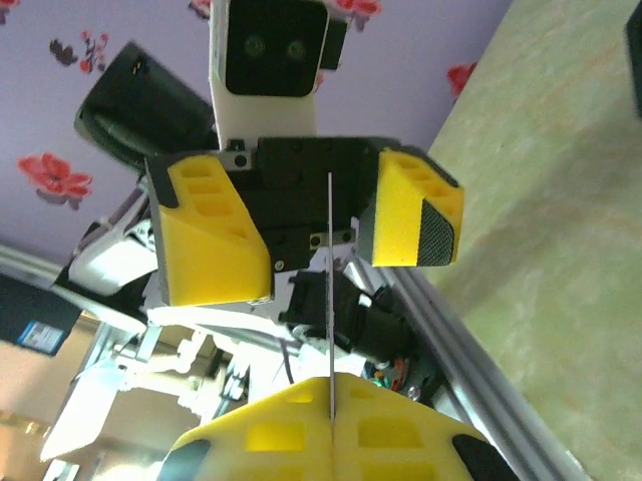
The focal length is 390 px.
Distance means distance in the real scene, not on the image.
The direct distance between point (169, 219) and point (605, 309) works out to 0.292 metres.
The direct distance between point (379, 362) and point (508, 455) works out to 0.188 metres.
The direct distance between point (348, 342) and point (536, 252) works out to 0.212 metres.
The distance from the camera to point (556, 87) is 0.408 metres.
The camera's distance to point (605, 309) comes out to 0.270 metres.
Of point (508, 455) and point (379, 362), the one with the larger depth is point (379, 362).
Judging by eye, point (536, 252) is 0.348 metres from the camera.
